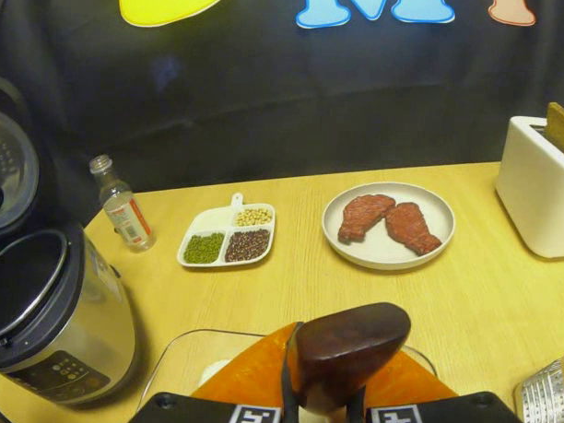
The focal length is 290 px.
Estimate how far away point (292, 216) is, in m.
0.545
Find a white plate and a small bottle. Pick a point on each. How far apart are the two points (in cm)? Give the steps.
White plate: at (381, 253), depth ≈ 42.8 cm
Small bottle: at (119, 203), depth ≈ 42.4 cm
Gap across the image ≈ 45.1 cm
Depth gap = 42.8 - 42.4 = 0.4 cm
Distance = sqrt(gap across the image^2 + depth gap^2) = sqrt(45.1^2 + 0.4^2) = 45.1 cm
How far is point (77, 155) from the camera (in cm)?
59.6
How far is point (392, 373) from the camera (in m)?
0.090
